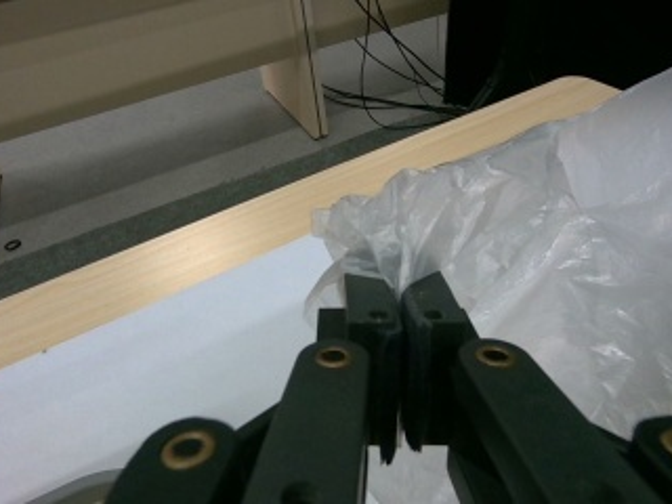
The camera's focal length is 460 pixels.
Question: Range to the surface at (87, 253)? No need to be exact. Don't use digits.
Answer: One hundred forty-four centimetres.

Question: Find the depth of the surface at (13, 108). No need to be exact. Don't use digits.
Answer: One hundred twenty-three centimetres.

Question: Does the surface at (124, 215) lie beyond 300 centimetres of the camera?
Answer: No.

